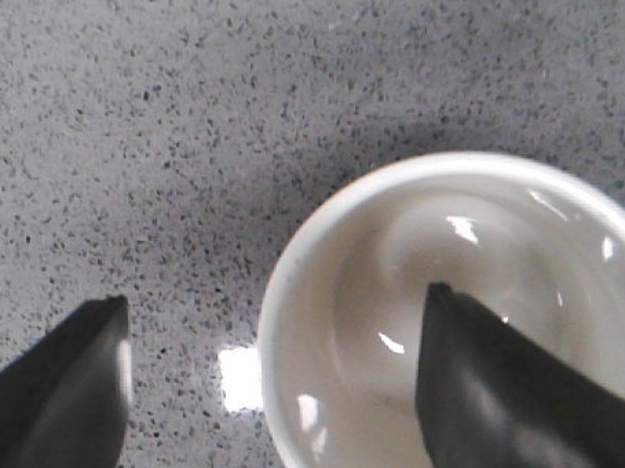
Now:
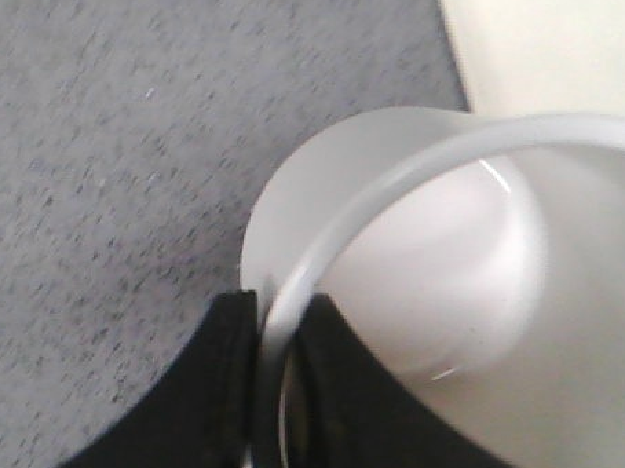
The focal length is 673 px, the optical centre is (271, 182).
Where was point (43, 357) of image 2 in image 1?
[80, 114]
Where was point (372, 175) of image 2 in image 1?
moved
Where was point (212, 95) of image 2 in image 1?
out of view
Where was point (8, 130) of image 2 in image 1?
out of view
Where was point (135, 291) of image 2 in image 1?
[196, 48]
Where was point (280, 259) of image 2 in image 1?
moved
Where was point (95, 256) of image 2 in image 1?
[151, 1]
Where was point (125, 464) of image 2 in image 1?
on the gripper
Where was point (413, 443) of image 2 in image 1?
on the gripper
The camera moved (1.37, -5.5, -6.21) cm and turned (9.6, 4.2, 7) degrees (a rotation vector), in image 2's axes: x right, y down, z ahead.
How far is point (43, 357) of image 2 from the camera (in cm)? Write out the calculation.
In image 1: (80, 114)
Lens distortion: small
With the camera's turn undone = (80, 114) rotated by (-9.6, -4.2, -7) degrees = (25, 254)
Shift in y = 254 - 357 = -103 px
Pixels from centre = 254 - 182 = 72 px
Depth = (focal length · move down - pixels from centre · move ahead) / shift = (673 · (-5.5) - 72 · (-6.21)) / (-103) = (-3701.5 - (-447.12)) / (-103) = -3254.38 / (-103) = 31.6 cm
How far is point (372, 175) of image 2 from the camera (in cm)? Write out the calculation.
In image 1: it moved, so can't triangulate
Depth ≈ 10.1 cm
